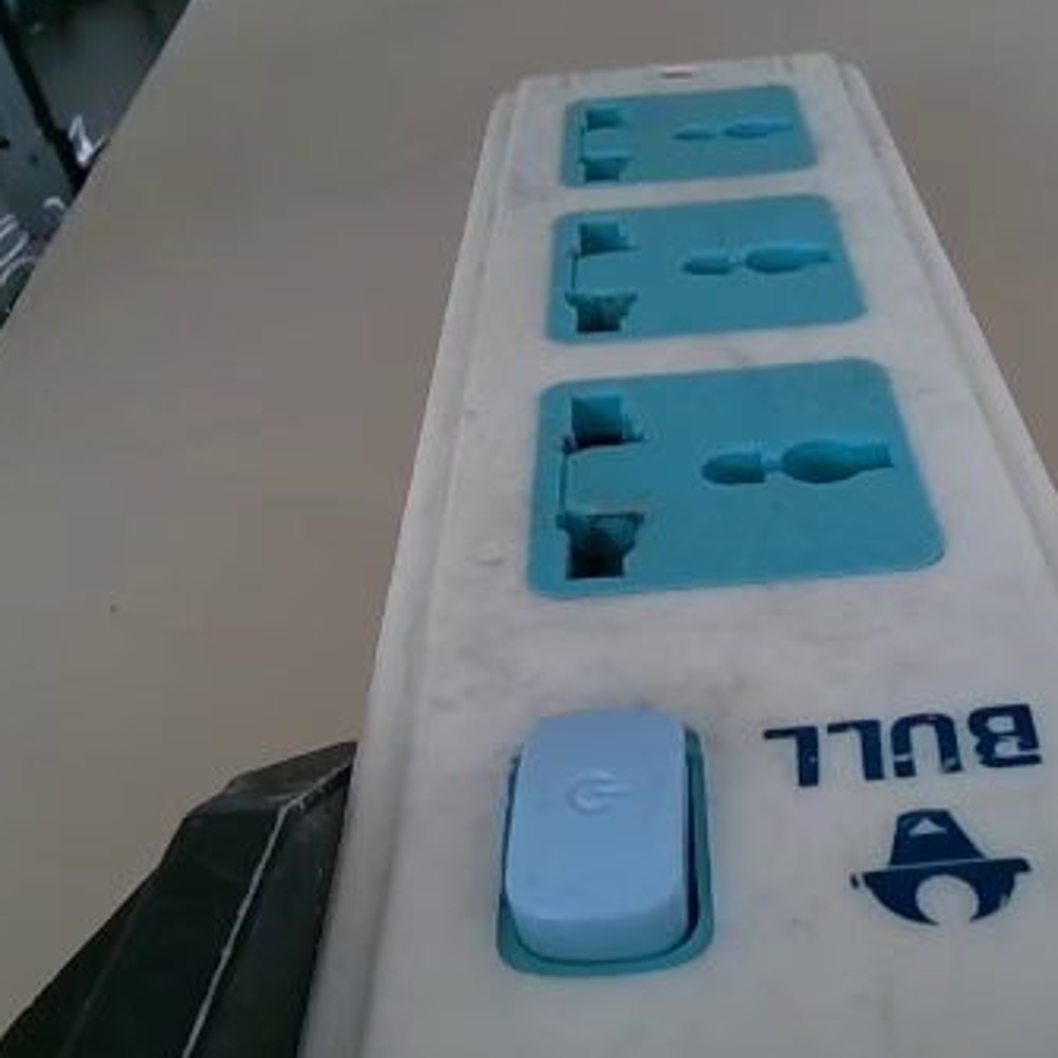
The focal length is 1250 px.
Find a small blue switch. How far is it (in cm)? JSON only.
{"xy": [598, 895], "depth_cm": 7.0}
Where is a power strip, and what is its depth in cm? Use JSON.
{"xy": [797, 958], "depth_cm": 7.0}
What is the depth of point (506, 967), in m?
0.071
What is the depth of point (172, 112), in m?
0.325
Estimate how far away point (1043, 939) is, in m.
0.070
